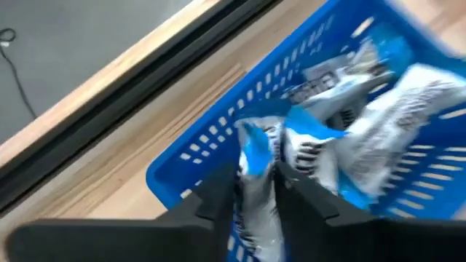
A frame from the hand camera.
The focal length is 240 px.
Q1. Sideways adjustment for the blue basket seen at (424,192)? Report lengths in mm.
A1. Should be 89 millimetres right.

